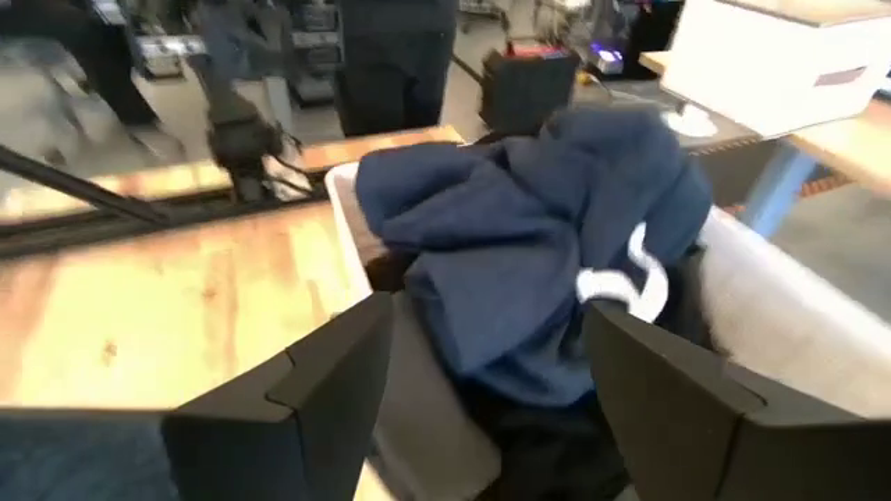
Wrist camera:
lateral gap to the white drawstring near (611, 284) (centimeters; count right as positive) ... +8.3
the navy garment near (542, 238) left/right from fingers (centimeters; use signs: + is right) ... +4.6
the white drawstring near (611, 284) depth from viewpoint (centimeters) ... 25.5
